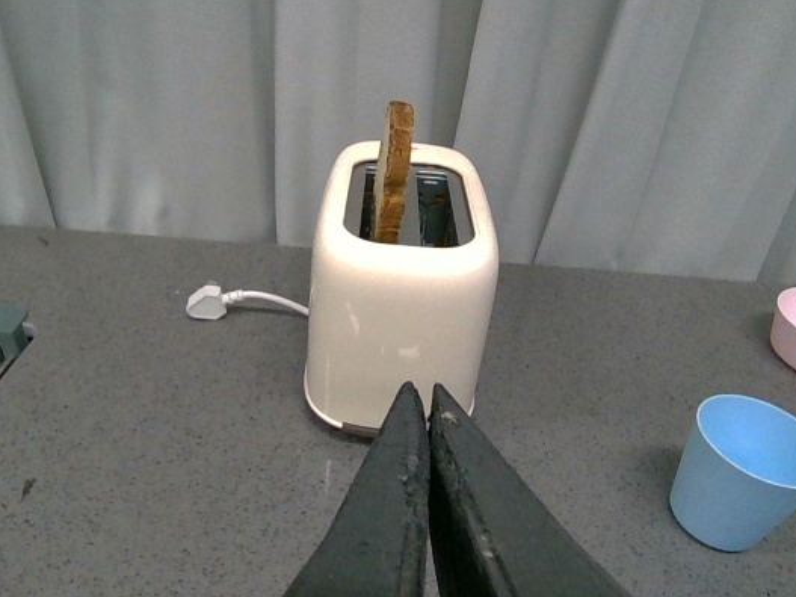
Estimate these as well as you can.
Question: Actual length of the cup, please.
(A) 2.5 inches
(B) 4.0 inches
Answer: B

